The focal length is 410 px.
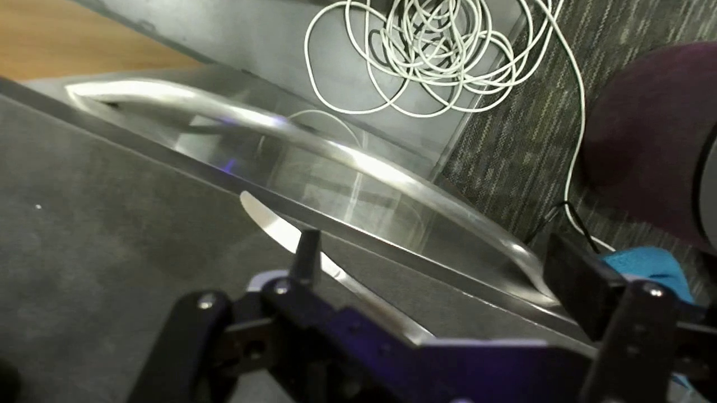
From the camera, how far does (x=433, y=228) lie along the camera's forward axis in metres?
0.453

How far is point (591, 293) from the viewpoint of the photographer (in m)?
0.131

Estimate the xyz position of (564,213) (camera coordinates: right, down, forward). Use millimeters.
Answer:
(704, 40, 1411)

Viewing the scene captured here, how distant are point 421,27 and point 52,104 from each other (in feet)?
3.415

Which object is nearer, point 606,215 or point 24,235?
point 24,235

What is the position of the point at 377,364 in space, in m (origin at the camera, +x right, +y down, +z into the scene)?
(0.003, 0.032, 0.080)

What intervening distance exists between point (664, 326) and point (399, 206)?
354 mm

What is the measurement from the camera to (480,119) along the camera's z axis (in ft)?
4.224

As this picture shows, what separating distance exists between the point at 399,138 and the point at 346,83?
9.23 inches

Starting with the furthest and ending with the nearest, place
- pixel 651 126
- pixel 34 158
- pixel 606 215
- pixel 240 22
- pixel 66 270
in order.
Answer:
1. pixel 606 215
2. pixel 240 22
3. pixel 651 126
4. pixel 66 270
5. pixel 34 158

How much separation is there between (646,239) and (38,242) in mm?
1729

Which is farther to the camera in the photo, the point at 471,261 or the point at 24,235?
the point at 471,261

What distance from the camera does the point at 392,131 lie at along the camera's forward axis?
127.0 cm

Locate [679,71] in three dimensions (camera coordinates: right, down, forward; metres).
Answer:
(0.795, -0.325, 1.023)

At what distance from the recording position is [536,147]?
133.3 centimetres

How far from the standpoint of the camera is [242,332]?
0.356ft

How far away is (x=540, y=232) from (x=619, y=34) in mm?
654

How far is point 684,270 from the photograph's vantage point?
153.1cm

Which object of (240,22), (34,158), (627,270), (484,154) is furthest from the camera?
(484,154)

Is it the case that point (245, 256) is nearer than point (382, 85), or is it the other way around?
point (245, 256)

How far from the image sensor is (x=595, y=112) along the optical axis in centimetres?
127.2

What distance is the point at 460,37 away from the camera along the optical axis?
1152 mm

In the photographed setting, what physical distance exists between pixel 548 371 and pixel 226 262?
0.294 metres
